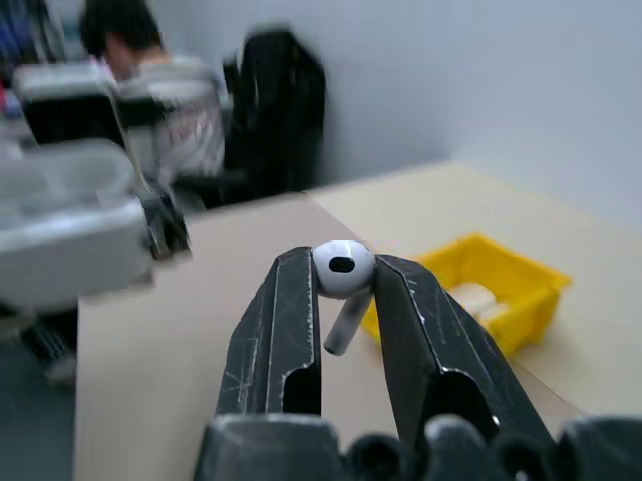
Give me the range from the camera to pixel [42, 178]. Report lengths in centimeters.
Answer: 13.9 centimeters from the camera.
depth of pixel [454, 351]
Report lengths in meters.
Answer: 0.062 meters from the camera.
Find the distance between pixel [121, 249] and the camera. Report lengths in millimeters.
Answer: It's about 142 millimeters away.
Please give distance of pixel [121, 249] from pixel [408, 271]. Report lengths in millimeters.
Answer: Just about 108 millimeters.
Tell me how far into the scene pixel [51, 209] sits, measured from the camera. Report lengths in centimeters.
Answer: Roughly 13.3 centimeters.
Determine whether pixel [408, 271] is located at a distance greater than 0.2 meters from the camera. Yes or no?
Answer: No
